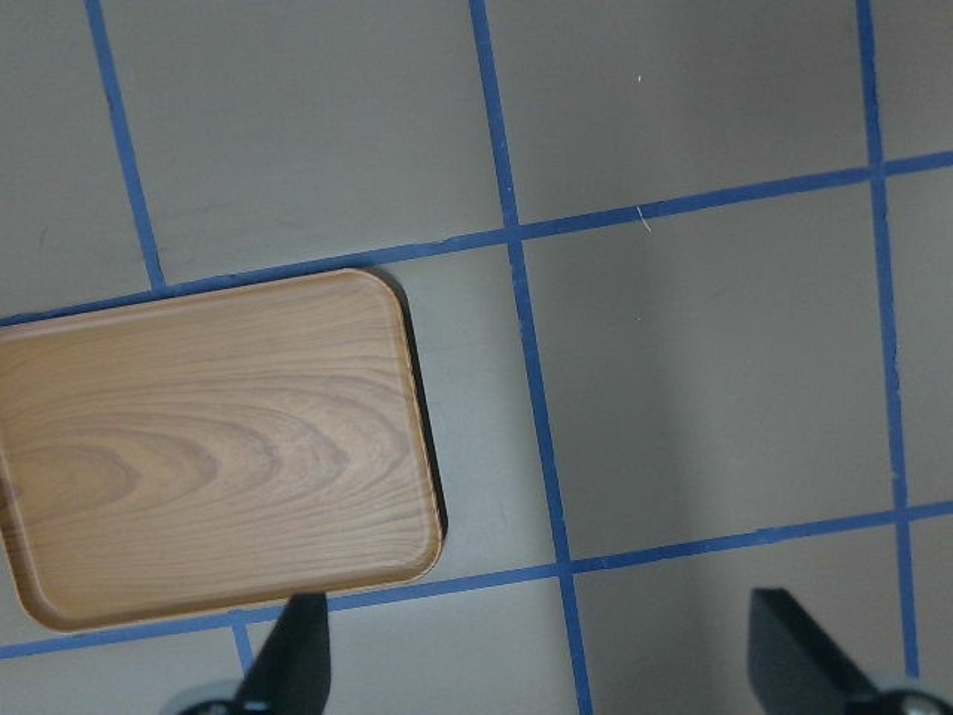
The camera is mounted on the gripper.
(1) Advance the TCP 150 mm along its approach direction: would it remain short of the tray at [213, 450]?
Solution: Yep
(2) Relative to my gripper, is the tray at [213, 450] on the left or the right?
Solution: left
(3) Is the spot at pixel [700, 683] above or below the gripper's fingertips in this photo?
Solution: Below
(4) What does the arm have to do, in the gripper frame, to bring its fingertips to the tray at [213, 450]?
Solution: 199 mm to the left; 40 mm down; 319 mm forward
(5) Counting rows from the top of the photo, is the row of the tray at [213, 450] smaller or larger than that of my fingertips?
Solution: Smaller
